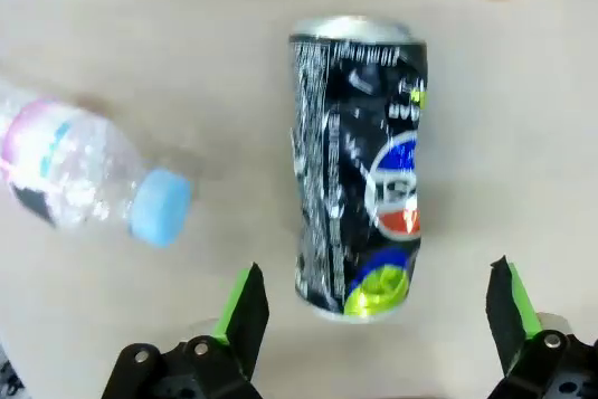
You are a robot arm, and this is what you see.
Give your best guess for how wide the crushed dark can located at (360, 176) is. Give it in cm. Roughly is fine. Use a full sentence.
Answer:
The real-world width of the crushed dark can located at (360, 176) is close to 5 cm.
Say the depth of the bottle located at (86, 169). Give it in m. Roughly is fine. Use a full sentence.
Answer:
From the lens, the bottle located at (86, 169) is about 0.14 m away.
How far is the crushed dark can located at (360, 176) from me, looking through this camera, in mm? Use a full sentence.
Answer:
Looking through the camera, the crushed dark can located at (360, 176) is about 142 mm away.
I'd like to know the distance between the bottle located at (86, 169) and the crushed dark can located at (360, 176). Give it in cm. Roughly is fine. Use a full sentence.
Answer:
As the crow flies, the bottle located at (86, 169) to the crushed dark can located at (360, 176) is 11 cm.
